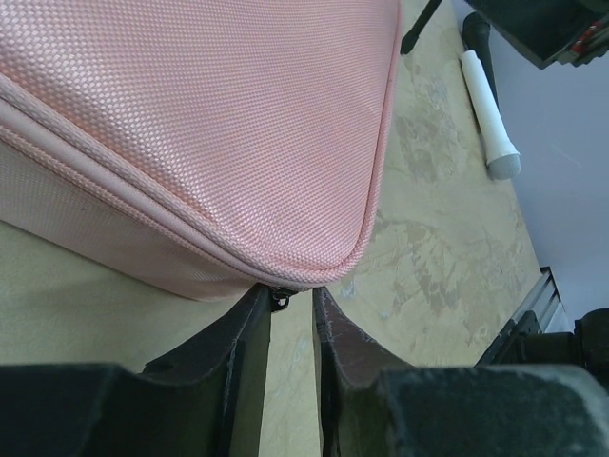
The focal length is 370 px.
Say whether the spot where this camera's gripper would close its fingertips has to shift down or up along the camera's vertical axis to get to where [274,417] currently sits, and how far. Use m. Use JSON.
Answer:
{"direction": "down", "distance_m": 0.084}

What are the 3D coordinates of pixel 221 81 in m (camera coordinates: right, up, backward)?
(-0.029, 0.049, -0.122)

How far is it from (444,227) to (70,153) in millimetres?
415

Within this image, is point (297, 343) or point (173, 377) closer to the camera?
point (173, 377)

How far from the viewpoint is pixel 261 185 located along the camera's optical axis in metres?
0.12

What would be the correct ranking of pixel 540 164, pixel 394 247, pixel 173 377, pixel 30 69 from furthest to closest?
pixel 540 164 → pixel 394 247 → pixel 30 69 → pixel 173 377

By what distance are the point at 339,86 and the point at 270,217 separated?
7.9 centimetres

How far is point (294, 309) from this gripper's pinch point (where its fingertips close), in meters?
0.10

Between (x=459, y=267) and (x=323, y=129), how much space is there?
1.146 ft

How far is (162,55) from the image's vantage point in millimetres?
110

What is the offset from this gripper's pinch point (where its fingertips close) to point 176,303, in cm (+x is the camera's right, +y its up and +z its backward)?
(-6.2, -1.3, -4.4)

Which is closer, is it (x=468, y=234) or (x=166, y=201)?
(x=166, y=201)

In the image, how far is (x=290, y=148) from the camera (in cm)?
13.8

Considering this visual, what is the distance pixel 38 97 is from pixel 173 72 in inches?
1.44

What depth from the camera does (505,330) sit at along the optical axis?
492 millimetres

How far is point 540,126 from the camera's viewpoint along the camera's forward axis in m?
0.67

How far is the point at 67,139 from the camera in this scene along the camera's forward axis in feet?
0.30

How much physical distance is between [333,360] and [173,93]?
3.47 inches

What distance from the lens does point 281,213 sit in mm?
127

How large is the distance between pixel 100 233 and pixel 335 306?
0.09 metres

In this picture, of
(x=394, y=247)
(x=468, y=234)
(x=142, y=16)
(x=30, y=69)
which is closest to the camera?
(x=30, y=69)

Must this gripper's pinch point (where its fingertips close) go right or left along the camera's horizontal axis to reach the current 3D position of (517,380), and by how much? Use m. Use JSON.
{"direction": "right", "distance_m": 0.026}

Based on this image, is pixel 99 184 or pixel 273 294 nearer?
pixel 99 184

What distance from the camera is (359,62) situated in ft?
0.60

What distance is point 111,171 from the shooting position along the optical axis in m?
0.10

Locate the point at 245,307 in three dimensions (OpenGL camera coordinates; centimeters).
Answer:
(-2.0, -2.3, -11.6)

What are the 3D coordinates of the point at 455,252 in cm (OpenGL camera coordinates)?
(17.5, -2.6, -44.8)
